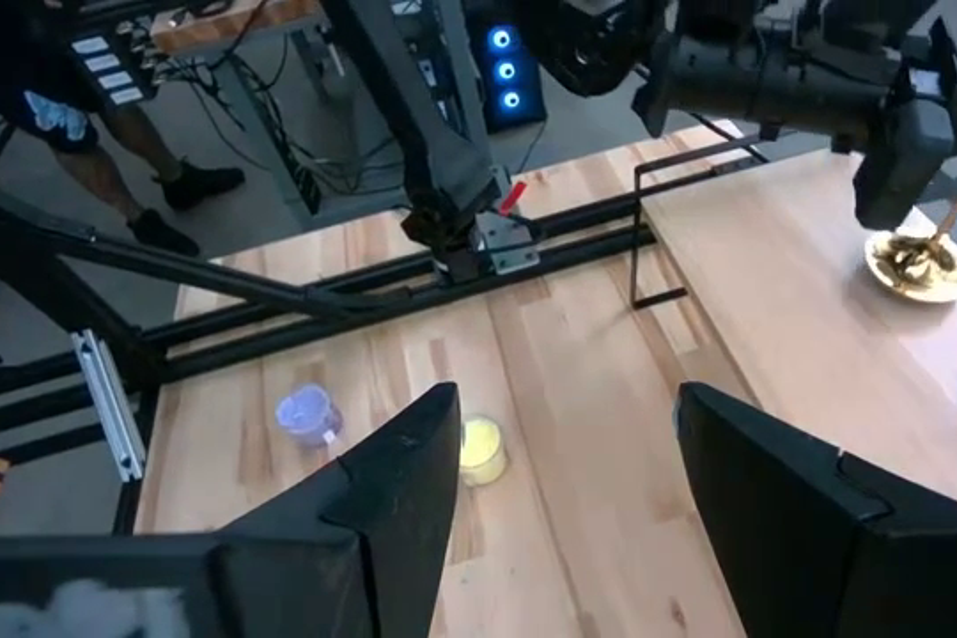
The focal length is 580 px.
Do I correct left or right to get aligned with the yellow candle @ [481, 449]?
left
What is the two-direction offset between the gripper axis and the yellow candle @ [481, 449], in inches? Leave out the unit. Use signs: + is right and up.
[-2.0, -8.8]
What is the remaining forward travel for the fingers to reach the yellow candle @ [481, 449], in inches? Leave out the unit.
12.8
